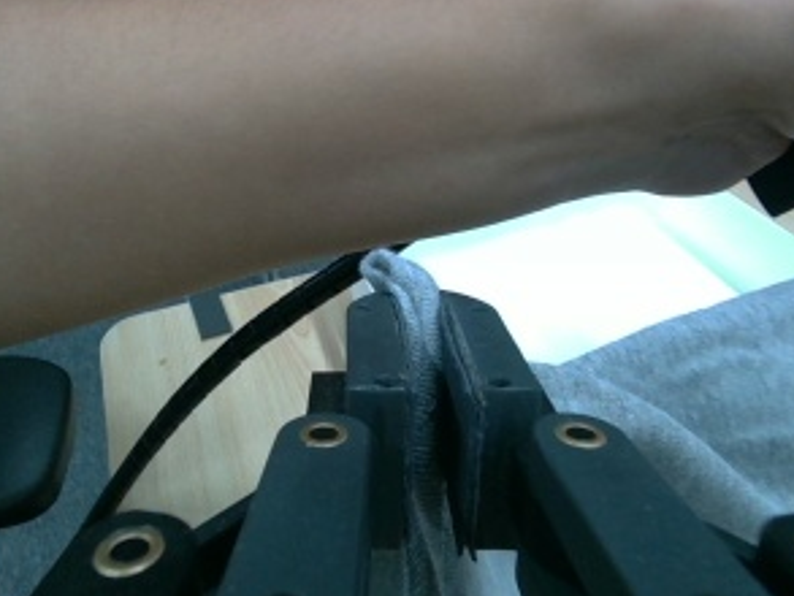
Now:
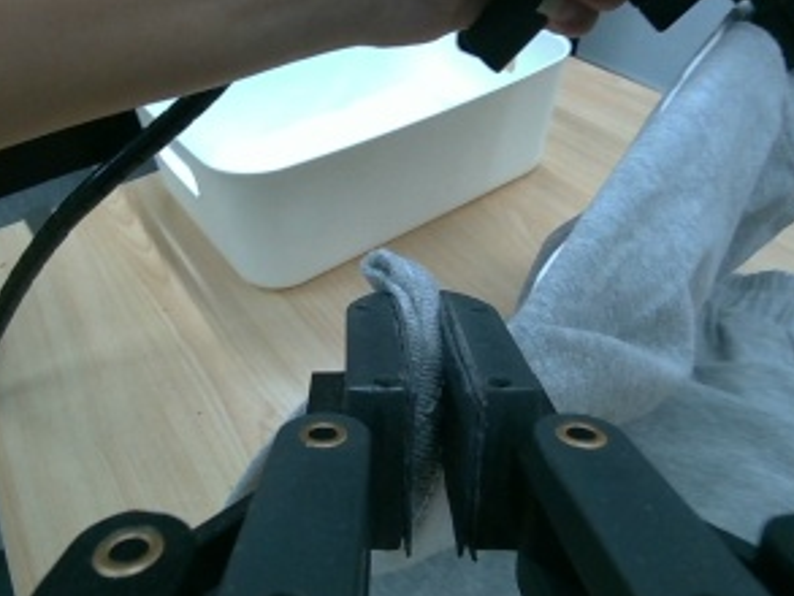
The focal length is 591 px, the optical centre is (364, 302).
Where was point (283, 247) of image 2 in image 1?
hidden
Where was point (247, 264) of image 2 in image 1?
hidden
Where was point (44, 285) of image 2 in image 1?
[205, 398]
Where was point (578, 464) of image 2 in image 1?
on the gripper
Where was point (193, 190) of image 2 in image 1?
hidden
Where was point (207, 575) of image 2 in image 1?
on the gripper
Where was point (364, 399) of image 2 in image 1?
on the gripper
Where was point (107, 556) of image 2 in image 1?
on the gripper
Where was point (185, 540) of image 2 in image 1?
on the gripper
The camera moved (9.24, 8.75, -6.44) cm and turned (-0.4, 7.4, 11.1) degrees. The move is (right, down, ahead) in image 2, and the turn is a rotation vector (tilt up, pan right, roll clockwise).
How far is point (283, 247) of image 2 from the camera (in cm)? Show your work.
Match in image 1: hidden, so can't triangulate
Estimated depth ≈ 35.4 cm
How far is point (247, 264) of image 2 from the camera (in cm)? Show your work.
Match in image 1: hidden, so can't triangulate
Estimated depth ≈ 37.0 cm
